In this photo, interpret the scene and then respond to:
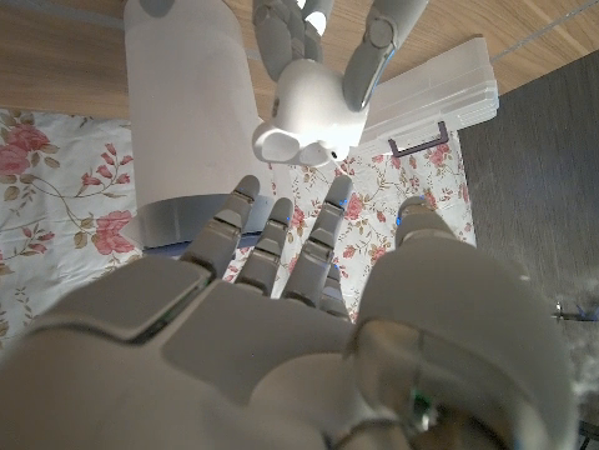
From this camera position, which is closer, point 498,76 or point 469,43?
point 469,43

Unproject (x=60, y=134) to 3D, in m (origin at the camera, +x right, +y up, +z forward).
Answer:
(-0.445, 0.156, 0.561)

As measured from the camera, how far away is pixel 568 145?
1.478 meters

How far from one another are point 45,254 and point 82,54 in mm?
337

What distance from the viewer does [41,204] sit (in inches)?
21.35

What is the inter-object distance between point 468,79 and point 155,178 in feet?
1.677

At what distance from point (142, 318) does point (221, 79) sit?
31.1cm

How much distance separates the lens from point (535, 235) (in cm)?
161.4

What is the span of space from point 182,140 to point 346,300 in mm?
650

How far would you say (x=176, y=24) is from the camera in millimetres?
315

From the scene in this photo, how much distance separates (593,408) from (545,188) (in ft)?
3.981

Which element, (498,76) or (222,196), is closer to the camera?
(222,196)

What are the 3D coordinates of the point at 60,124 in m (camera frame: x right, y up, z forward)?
(-0.446, 0.173, 0.562)

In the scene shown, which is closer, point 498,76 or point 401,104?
point 401,104

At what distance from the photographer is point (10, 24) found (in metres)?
0.351

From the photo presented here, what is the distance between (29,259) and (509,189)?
2200 mm

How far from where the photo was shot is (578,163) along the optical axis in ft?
4.767

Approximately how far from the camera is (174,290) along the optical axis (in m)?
0.073

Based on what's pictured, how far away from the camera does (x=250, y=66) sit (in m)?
0.474

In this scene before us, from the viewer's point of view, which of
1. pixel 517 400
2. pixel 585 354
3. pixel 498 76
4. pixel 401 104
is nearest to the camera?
pixel 517 400

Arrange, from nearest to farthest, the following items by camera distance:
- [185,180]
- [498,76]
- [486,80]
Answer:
[185,180] < [486,80] < [498,76]

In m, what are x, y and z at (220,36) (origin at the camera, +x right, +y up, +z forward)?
(-0.089, 0.199, 0.334)

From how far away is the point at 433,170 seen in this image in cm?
104.0
